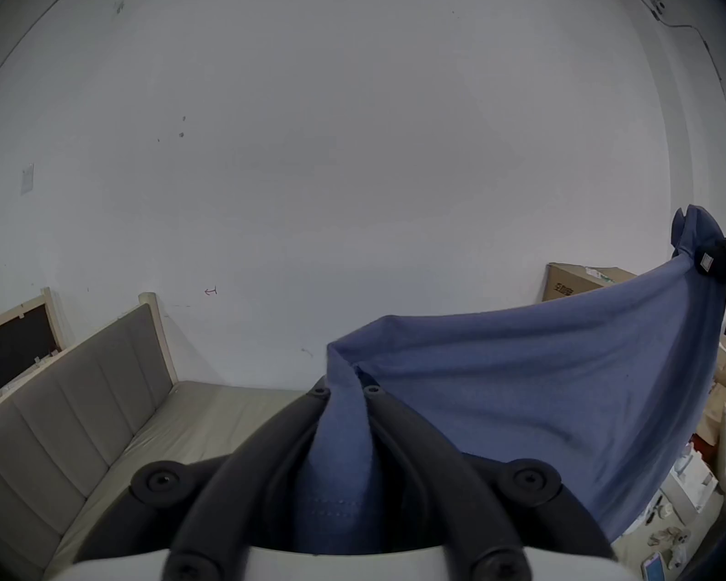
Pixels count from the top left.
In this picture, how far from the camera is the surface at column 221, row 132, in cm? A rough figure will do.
63 cm
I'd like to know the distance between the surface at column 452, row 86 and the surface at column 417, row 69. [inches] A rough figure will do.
5 in
